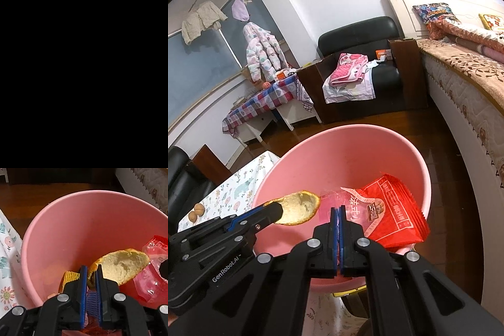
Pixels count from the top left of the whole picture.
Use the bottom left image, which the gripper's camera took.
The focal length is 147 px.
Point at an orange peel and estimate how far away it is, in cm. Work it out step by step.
Position in the image: (121, 264)
Edges: (111, 252), (127, 282)
Apparent size = sqrt((127 - 111)**2 + (282 - 252)**2) = 34 px
Real size ~ 3.3 cm
Distance = focal length * real size / apparent size = 147 * 3.3 / 34 = 14.3 cm
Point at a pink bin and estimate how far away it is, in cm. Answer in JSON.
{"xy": [69, 225], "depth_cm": 24.2}
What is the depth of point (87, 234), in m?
0.286
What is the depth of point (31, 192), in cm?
106.6
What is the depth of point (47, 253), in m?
0.203
